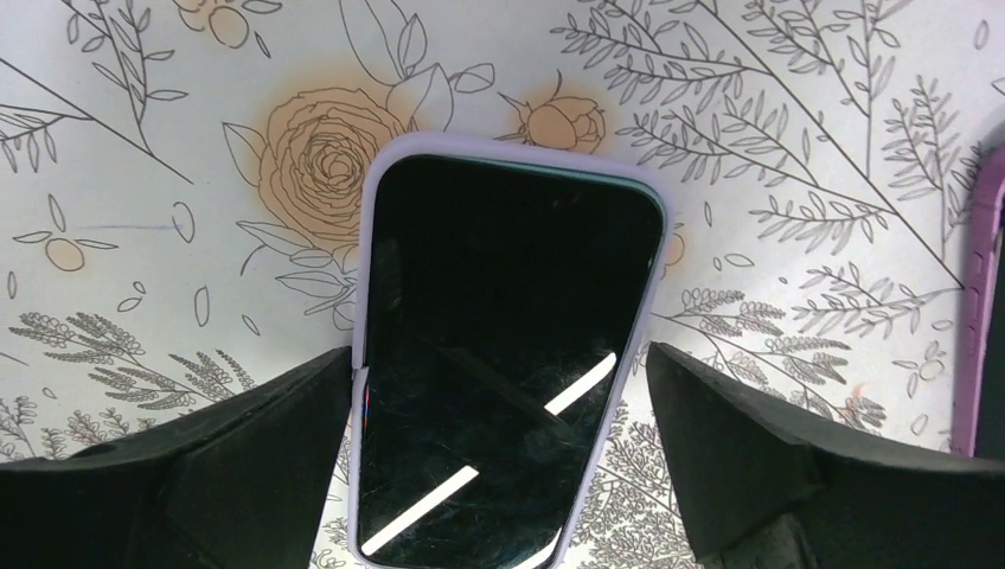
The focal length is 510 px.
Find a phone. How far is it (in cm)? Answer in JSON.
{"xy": [514, 231], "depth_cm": 12.6}
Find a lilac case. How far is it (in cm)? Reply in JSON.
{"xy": [420, 142], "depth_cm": 12.2}
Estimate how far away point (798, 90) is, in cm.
12.4
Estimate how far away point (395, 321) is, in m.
0.135
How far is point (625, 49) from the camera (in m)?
0.118
